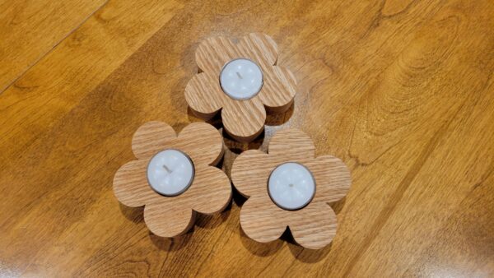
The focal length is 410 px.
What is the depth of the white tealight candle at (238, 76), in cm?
47.5
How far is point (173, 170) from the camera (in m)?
0.442
